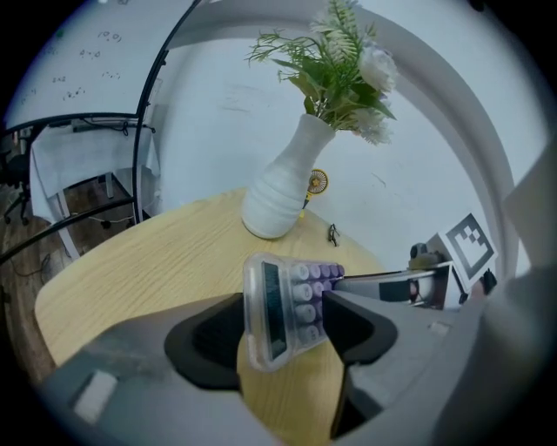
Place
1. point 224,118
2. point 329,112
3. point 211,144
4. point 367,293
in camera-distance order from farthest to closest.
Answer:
1. point 211,144
2. point 224,118
3. point 329,112
4. point 367,293

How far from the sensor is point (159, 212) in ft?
2.552

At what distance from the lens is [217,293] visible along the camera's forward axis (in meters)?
0.119

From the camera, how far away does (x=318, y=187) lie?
1.183 feet

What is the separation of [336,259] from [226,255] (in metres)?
0.250

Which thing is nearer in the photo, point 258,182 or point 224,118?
point 258,182

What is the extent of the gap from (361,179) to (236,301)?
49.4cm

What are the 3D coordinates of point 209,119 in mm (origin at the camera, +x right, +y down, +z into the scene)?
(-316, -466, 447)

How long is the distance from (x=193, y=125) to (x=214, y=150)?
199 millimetres

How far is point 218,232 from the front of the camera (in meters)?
0.185

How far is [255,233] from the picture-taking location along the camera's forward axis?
215 mm

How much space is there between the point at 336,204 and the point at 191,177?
696mm

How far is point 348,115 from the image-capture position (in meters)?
0.121

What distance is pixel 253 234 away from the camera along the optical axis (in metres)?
0.221

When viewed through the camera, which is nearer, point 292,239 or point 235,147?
point 292,239

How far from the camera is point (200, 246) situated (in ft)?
0.496

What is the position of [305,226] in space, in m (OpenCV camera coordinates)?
(0.071, 0.004, 0.361)

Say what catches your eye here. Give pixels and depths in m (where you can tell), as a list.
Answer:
- vase (283, 188): 0.173 m
- calculator (286, 305)
